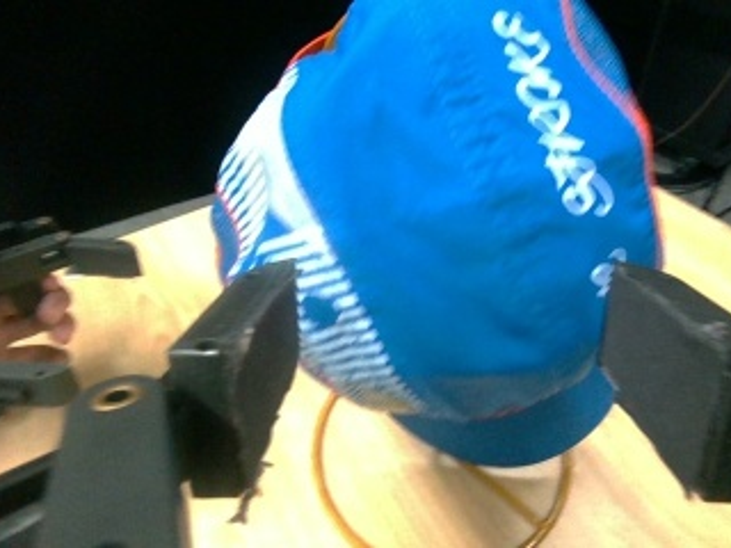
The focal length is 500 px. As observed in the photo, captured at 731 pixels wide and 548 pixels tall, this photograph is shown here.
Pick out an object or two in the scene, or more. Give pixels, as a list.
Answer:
- cap (455, 206)

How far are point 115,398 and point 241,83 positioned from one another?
1269 mm

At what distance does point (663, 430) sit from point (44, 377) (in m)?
0.251

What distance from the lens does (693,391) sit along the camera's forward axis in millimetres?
72

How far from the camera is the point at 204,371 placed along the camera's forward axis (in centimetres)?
7.0

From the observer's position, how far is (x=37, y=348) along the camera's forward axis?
1.125ft

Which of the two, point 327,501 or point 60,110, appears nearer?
point 327,501

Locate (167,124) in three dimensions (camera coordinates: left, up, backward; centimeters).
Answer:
(46.6, 35.5, -120.8)

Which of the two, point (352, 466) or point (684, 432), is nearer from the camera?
point (684, 432)

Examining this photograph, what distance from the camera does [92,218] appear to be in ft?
4.175

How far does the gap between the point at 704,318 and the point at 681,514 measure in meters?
0.257

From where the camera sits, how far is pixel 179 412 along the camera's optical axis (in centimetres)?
7.3

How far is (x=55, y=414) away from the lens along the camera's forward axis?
0.357m

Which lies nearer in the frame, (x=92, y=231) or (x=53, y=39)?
(x=53, y=39)

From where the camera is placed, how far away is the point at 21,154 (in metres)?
1.114

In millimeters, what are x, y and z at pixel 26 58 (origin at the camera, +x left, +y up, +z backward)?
(660, 422, -1012)

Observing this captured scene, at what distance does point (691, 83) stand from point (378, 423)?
1.364m

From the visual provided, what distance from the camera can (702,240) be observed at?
0.419 m
